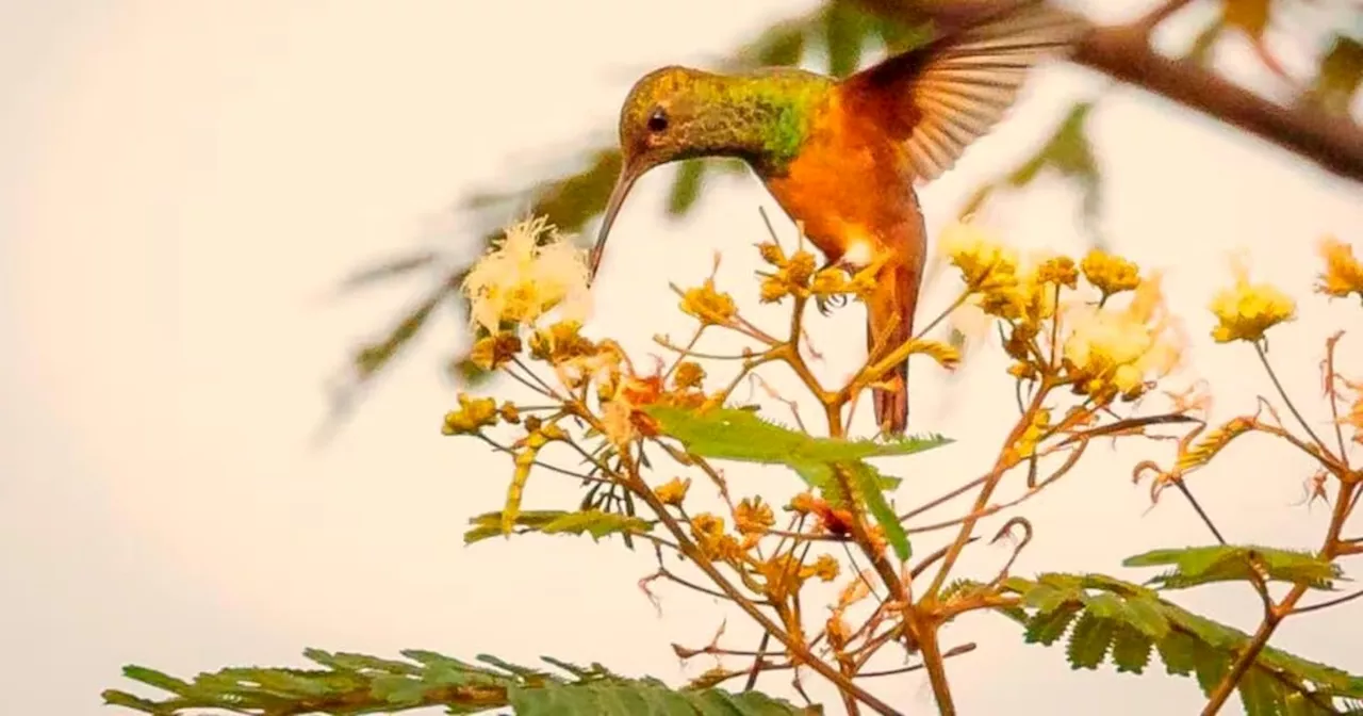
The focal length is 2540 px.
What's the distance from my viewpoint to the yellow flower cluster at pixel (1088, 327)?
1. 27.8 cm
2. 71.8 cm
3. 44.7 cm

3

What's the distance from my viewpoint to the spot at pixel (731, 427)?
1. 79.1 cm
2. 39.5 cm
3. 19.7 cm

2

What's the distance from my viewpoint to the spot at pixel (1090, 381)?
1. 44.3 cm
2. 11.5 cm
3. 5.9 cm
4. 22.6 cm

1

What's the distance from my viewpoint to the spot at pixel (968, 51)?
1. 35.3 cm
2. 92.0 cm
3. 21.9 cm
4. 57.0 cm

4

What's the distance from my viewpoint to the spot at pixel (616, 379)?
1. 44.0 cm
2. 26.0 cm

1

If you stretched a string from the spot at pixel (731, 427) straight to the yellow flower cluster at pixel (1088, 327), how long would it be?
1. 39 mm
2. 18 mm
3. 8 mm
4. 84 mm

4

